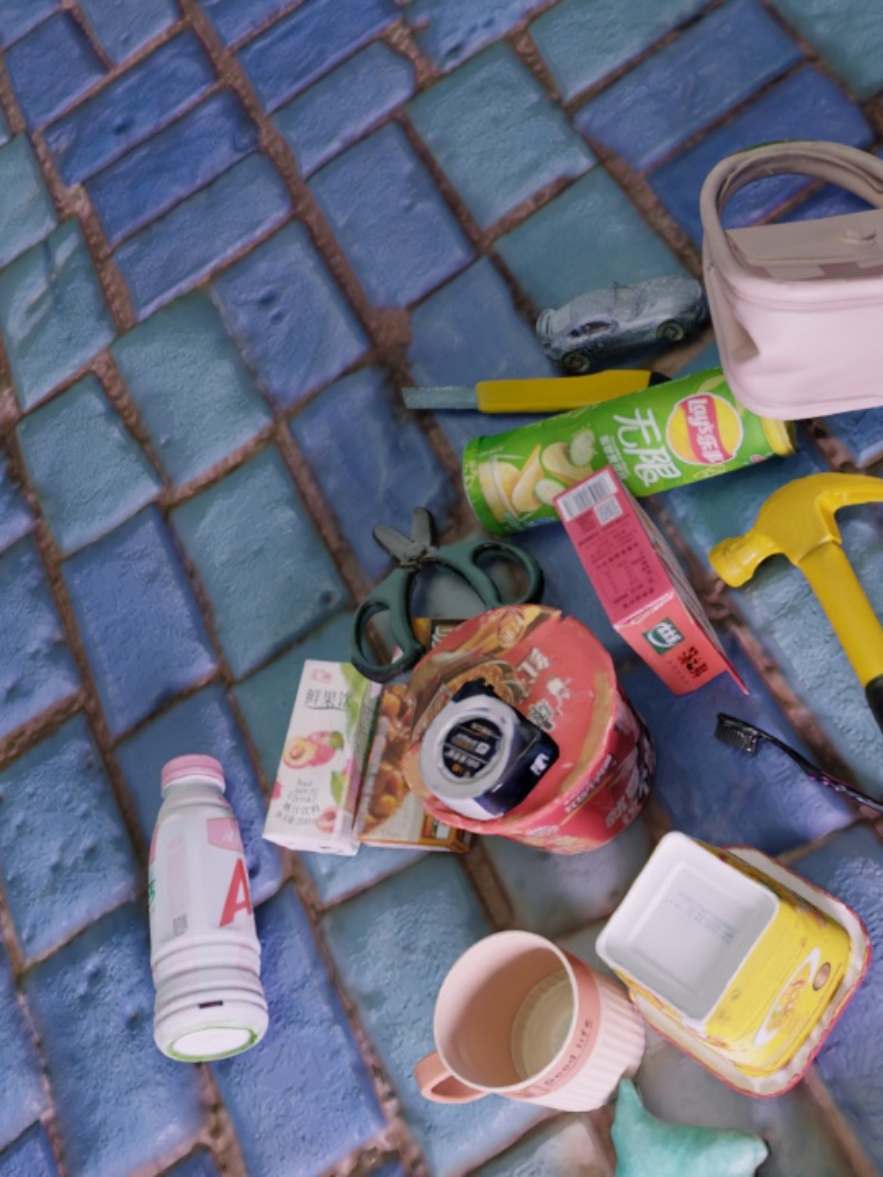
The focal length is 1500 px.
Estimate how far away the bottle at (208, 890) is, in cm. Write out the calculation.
Edge pixels: (197, 755), (212, 1062)
Actual size ≈ 19.8 cm
Size in the image = √((212 − 197)² + (1062 − 755)²) = 307 px
Distance from the camera = focal length × actual size ÷ size in the image = 1500 × 19.8 ÷ 307 = 96.7 cm
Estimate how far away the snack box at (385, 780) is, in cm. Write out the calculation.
Edge pixels: (418, 617), (418, 849)
Actual size ≈ 15.1 cm
Size in the image = 849 − 617 = 232 px
Distance from the camera = focal length × actual size ÷ size in the image = 1500 × 15.1 ÷ 232 = 97.6 cm
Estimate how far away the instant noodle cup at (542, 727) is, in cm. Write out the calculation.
Edge pixels: (401, 753), (655, 755)
Actual size ≈ 15.1 cm
Size in the image = √((655 − 401)² + (755 − 753)²) = 254 px
Distance from the camera = focal length × actual size ÷ size in the image = 1500 × 15.1 ÷ 254 = 89.2 cm
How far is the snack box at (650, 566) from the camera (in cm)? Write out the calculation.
Edge pixels: (585, 479), (697, 690)
Actual size ≈ 14.4 cm
Size in the image = √((697 − 585)² + (690 − 479)²) = 239 px
Distance from the camera = focal length × actual size ÷ size in the image = 1500 × 14.4 ÷ 239 = 90.4 cm
